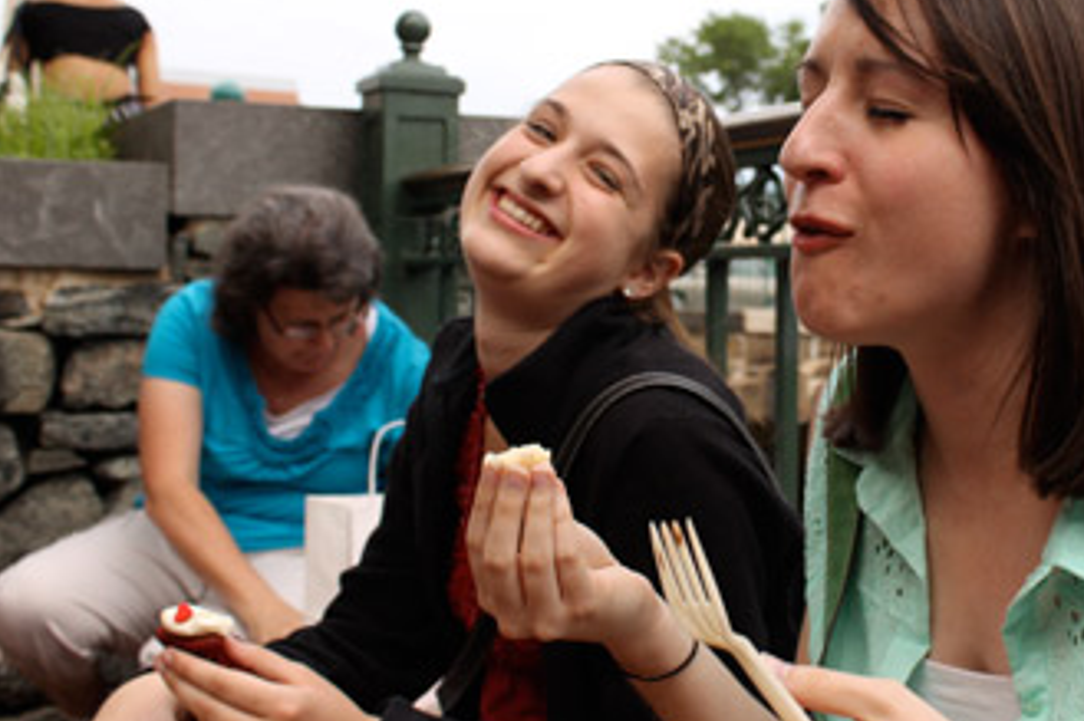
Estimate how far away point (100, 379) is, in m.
4.285
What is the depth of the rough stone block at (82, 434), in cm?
424.6
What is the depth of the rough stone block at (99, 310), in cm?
427.3
